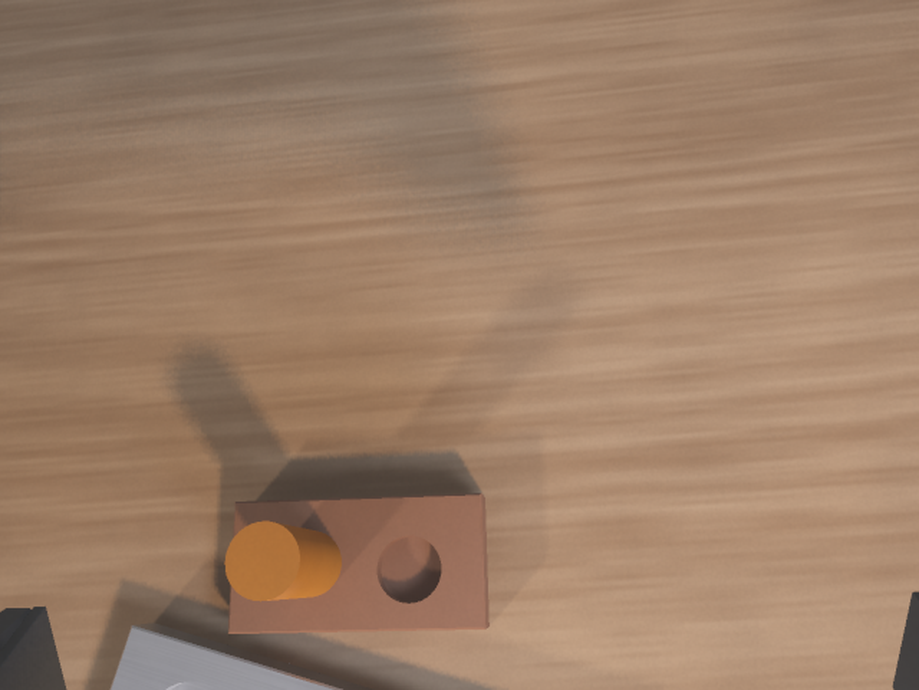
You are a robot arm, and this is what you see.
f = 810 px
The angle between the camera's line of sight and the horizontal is 73°.
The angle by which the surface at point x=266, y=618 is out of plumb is 90°.
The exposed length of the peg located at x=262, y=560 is 0.03 m.
